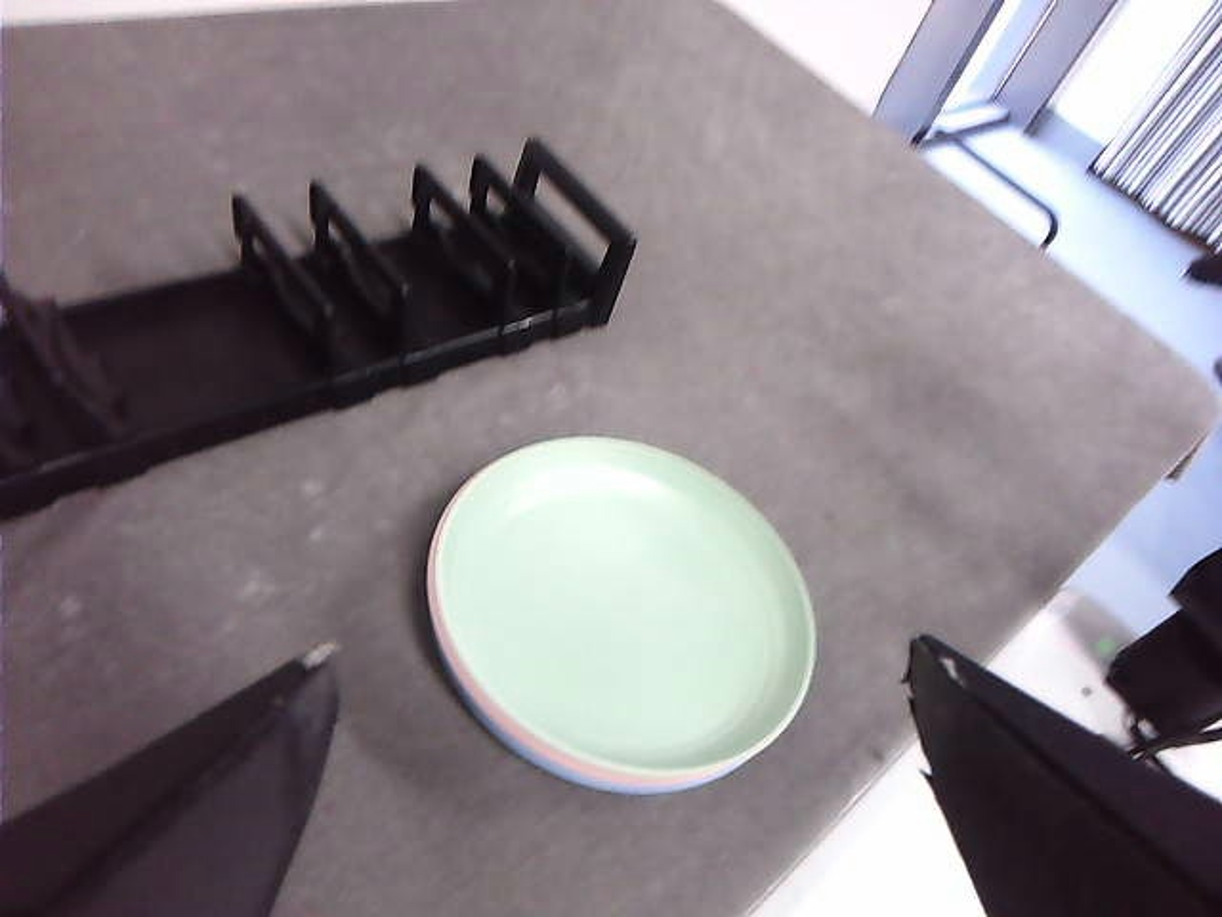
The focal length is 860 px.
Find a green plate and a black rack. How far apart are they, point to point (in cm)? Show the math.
Green plate: pixel (625, 621), depth ~ 47.2 cm
Black rack: pixel (121, 383), depth ~ 47.3 cm
Difference across the image ~ 30.3 cm
Depth difference = 47.3 - 47.2 = 0.1 cm
Distance = sqrt(difference across the image**2 + depth difference**2) = sqrt(30.3**2 + 0.1**2) = 30.3 cm
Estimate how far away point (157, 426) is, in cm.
44.4
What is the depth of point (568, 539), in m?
0.492
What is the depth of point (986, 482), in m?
0.654
